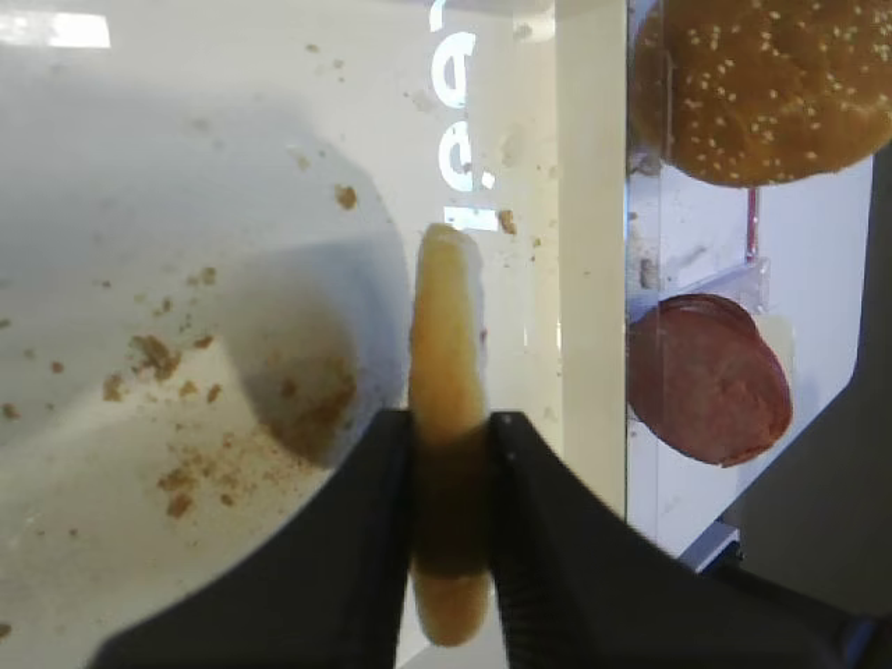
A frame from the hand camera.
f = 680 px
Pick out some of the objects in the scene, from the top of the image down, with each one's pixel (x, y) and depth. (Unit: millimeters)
sesame seed bun: [729, 92]; 238 mm
white tray: [215, 215]; 162 mm
white tray: [683, 230]; 349 mm
clear plastic container: [686, 234]; 353 mm
sliced salami: [703, 377]; 270 mm
sesame seed bun: [449, 409]; 108 mm

